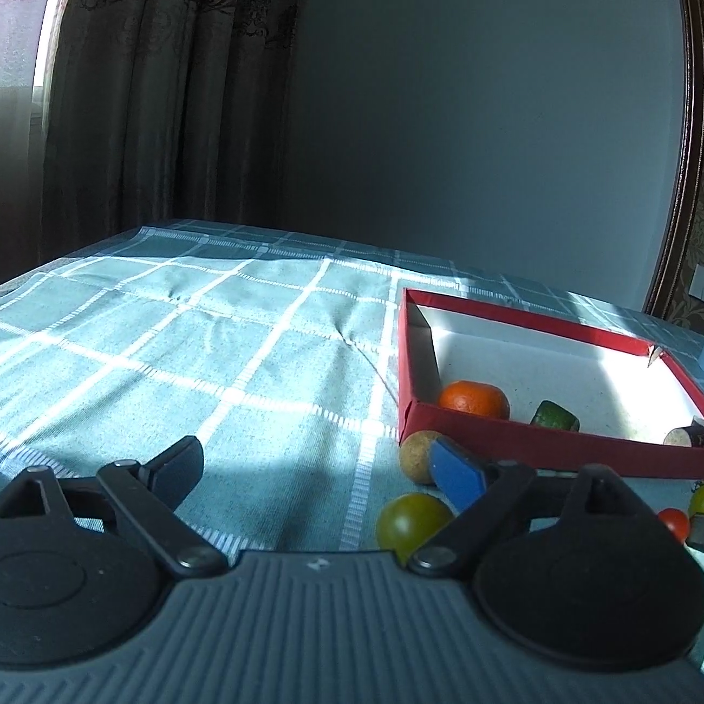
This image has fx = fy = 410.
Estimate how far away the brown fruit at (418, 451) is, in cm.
20.9
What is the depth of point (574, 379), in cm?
31.6
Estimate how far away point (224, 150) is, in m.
1.079
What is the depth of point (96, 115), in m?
0.672
